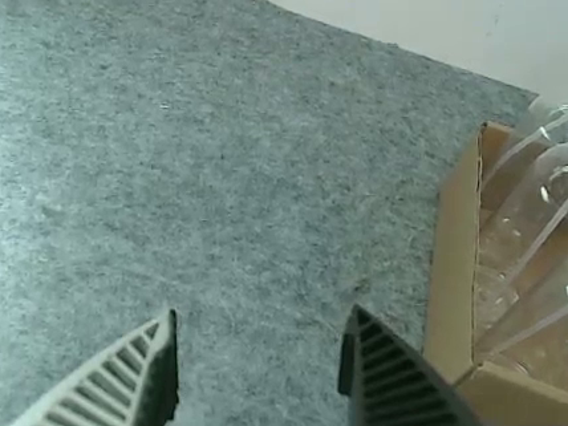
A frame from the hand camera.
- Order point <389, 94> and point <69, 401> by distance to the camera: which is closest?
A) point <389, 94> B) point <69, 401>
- B
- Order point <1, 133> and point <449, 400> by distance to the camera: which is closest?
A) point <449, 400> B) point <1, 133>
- A
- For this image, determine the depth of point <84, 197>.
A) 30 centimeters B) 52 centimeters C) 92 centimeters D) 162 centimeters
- A
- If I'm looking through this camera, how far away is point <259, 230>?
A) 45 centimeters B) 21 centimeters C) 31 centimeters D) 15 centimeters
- C
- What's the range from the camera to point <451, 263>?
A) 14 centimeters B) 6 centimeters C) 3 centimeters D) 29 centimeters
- D
